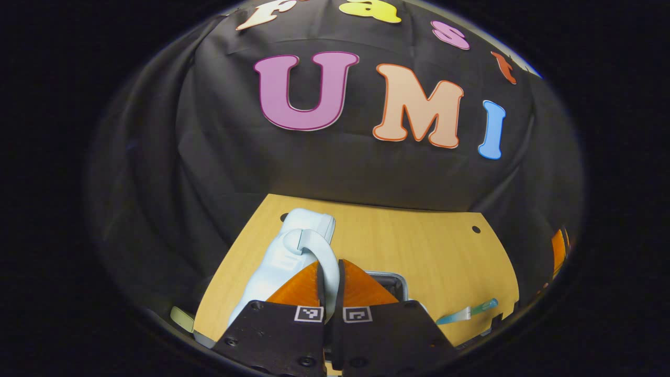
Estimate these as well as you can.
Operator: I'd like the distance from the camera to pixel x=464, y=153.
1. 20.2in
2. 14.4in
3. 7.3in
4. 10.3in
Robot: 1.
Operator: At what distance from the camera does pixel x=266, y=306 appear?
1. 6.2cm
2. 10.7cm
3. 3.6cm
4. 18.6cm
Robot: 1.
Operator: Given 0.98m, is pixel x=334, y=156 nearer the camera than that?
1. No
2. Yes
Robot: 2.
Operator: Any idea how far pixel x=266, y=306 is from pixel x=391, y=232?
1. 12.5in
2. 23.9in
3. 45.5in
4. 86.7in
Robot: 2.
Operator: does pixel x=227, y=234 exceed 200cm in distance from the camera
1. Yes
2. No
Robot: 2.
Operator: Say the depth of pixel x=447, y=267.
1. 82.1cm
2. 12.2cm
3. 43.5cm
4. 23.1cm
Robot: 3.
